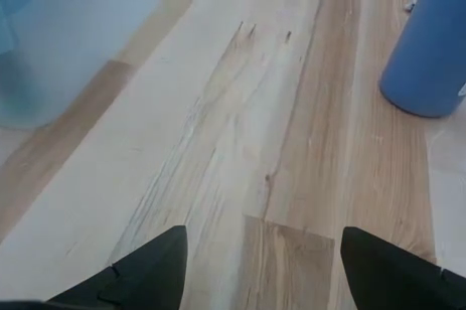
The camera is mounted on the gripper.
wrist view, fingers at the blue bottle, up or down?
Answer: Up.
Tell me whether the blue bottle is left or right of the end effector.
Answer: Right.
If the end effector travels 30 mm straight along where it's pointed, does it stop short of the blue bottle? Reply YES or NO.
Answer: YES.
